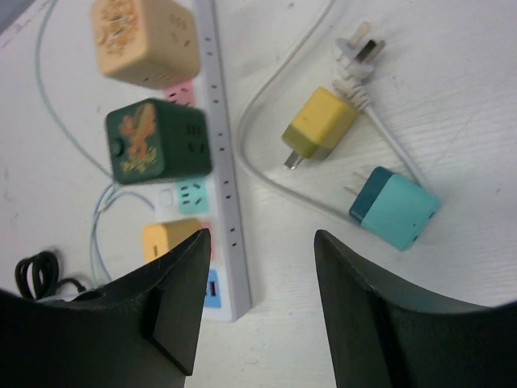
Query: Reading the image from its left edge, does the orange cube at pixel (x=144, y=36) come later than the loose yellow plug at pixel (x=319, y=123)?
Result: No
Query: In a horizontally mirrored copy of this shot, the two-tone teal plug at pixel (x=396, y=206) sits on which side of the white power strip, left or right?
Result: Left
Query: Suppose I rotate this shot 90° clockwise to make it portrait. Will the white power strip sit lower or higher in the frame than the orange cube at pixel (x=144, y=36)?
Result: Lower
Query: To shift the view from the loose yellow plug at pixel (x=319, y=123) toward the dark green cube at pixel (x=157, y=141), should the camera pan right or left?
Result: Left
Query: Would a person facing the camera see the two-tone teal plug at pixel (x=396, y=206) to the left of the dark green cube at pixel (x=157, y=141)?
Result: Yes
